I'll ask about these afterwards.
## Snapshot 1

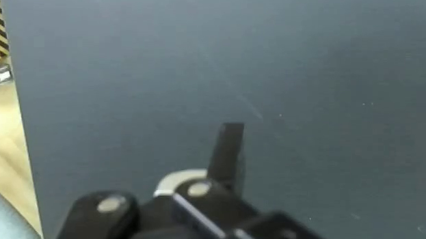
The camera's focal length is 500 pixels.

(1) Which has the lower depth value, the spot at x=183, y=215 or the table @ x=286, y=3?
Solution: The spot at x=183, y=215
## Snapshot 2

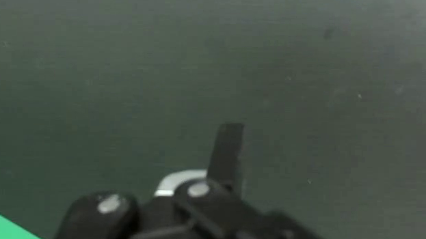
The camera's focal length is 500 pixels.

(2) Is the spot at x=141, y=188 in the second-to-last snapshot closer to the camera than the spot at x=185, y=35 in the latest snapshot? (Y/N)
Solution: N
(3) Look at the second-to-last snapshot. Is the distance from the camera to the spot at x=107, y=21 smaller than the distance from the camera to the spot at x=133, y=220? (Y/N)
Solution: N
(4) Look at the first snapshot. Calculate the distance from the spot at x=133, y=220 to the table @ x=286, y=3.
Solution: 0.397 m
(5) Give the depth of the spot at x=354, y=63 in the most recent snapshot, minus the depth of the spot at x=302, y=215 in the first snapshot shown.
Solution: -0.222 m
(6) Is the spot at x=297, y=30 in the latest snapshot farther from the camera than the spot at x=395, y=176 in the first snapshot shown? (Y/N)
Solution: N
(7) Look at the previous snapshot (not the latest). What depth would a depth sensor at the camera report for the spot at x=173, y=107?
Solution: 0.581 m
